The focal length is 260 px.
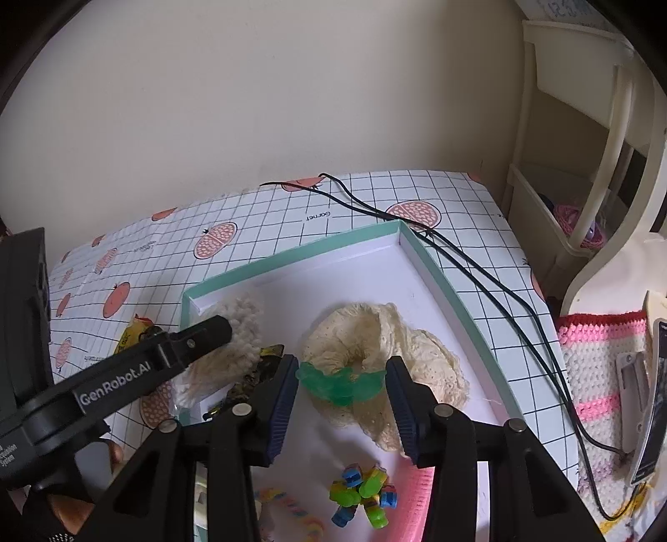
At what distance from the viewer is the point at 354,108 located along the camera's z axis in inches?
12.30

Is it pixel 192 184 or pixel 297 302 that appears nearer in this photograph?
pixel 297 302

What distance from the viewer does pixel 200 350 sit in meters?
0.13

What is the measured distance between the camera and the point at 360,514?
0.12 metres

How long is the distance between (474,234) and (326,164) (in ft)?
0.88

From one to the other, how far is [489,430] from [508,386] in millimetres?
90

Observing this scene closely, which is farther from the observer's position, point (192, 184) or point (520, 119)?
point (192, 184)

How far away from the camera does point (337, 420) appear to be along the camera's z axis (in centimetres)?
16.0

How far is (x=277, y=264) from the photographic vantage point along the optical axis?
9.53 inches

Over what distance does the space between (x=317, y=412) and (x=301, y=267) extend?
0.14 m

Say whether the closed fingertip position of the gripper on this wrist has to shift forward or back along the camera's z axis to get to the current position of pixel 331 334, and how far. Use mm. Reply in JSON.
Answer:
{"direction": "forward", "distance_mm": 67}

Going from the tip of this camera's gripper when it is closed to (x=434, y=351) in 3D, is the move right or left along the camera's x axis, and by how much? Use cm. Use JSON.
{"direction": "right", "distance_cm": 6.1}

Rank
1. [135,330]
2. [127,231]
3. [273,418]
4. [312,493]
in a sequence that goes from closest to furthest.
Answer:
[273,418] < [312,493] < [135,330] < [127,231]

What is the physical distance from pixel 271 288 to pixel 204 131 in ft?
1.09

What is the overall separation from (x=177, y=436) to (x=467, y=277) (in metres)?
0.25

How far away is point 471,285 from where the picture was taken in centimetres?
22.1

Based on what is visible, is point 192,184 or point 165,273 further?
point 192,184

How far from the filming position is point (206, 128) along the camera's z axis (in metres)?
0.33

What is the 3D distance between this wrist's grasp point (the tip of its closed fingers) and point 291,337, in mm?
94

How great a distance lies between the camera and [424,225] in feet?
0.88

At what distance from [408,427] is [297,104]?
1.365 feet

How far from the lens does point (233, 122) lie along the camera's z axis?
328 millimetres

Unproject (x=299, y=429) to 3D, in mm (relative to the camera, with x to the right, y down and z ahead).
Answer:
(-28, 99, 168)

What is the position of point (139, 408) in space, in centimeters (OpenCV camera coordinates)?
(-20.8, 11.9, 18.8)

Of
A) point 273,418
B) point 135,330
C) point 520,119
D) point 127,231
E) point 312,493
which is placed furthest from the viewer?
point 127,231

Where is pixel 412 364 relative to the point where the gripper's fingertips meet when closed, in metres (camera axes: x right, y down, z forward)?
(0.043, 0.005, 0.014)

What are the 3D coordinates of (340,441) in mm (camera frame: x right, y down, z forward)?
(2, 104, 159)
